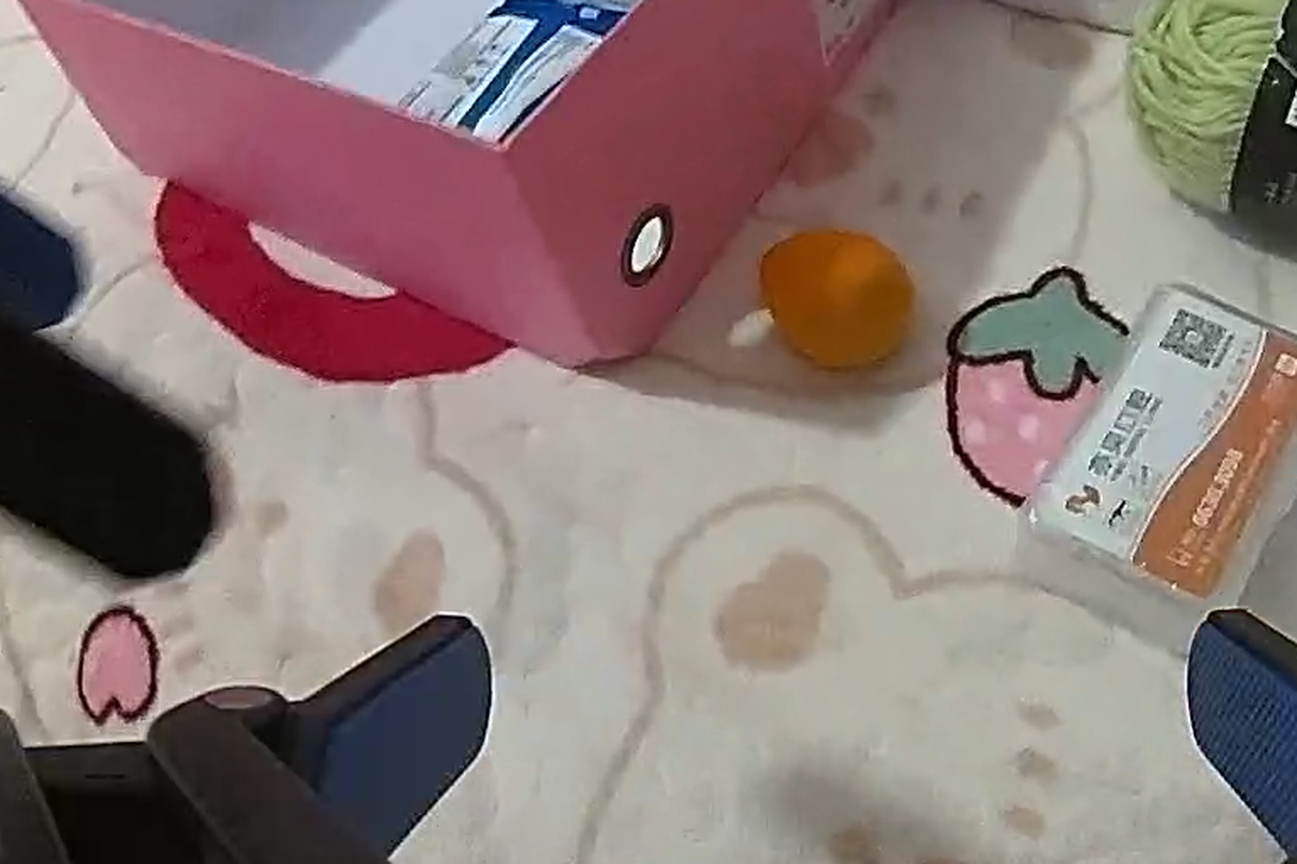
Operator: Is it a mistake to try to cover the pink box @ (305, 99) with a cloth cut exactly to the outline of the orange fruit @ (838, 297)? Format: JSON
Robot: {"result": "yes"}
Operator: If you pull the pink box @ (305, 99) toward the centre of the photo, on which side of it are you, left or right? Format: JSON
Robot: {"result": "right"}
